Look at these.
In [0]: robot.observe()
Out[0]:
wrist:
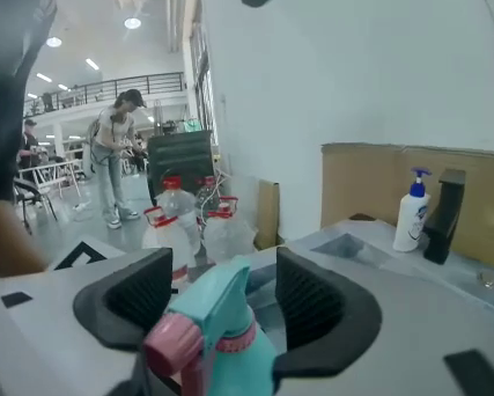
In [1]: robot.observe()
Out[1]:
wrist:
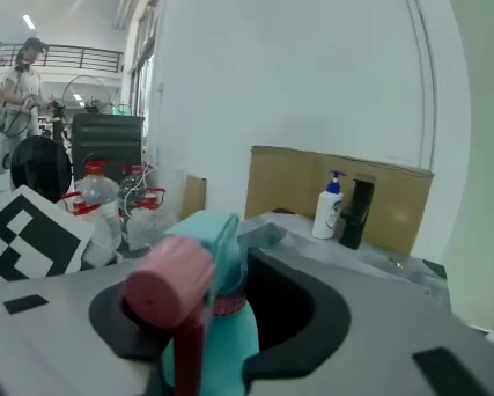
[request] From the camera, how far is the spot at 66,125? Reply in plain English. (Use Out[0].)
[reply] Relative to the camera, the spot at 66,125 sits at a depth of 3.64 m.
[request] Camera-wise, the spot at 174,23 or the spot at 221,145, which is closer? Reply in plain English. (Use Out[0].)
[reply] Of the spot at 174,23 and the spot at 221,145, nearest the camera position is the spot at 221,145.
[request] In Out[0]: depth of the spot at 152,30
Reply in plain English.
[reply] From the lens, the spot at 152,30 is about 3.66 m away.
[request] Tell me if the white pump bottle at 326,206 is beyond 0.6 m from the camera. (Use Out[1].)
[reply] nope
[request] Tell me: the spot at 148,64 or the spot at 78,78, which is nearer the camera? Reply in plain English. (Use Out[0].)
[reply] The nearer to the camera, of the spot at 148,64 and the spot at 78,78, is the spot at 78,78.
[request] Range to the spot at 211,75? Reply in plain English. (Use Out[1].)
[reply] The spot at 211,75 sits 0.91 m from the camera.
